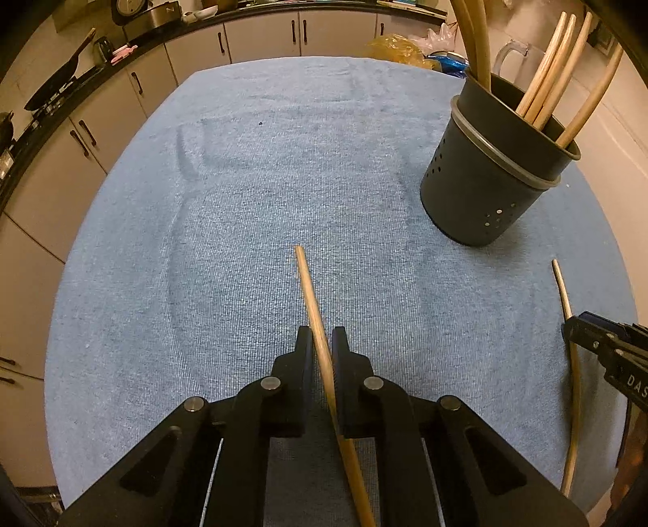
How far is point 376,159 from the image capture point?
0.190 m

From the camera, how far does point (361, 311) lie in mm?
137

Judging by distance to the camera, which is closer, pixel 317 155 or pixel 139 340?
pixel 139 340

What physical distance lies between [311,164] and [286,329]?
4.99 inches

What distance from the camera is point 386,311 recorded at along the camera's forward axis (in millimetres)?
137

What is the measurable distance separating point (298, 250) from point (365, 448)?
12.1 centimetres

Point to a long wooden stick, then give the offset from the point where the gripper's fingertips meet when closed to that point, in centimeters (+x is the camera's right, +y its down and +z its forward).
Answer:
(309, 292), offset (-0.7, -2.3, 0.8)

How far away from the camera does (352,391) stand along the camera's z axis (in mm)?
77

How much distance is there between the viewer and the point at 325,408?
0.115 m

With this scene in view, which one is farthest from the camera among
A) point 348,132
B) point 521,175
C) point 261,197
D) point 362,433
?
point 348,132

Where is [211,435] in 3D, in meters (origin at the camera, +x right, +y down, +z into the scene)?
(-0.035, 0.052, 0.060)

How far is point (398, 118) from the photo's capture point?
0.723 ft

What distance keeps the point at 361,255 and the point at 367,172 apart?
0.075 meters

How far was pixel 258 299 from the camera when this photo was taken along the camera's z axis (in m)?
0.139

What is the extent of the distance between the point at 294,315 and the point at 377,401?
2.92 inches

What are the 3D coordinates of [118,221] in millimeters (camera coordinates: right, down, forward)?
(-180, -43, 163)

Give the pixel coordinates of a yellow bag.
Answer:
(397, 46)

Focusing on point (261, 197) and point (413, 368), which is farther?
point (261, 197)

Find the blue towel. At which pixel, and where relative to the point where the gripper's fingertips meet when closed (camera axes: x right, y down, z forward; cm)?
(242, 202), offset (-5.7, -8.3, 3.8)

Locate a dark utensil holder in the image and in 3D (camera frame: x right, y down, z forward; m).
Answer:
(486, 190), at (0.091, -0.044, 0.111)

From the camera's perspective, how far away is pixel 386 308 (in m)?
0.138
